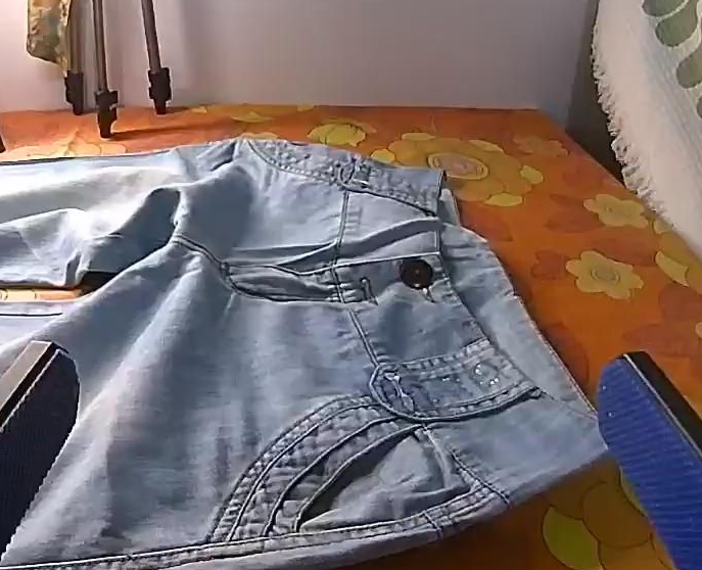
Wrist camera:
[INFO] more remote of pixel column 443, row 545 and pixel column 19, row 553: pixel column 443, row 545
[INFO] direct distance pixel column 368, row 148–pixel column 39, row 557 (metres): 0.529
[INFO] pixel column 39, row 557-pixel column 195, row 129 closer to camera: pixel column 39, row 557
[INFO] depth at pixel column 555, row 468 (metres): 0.294
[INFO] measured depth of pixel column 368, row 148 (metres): 0.665
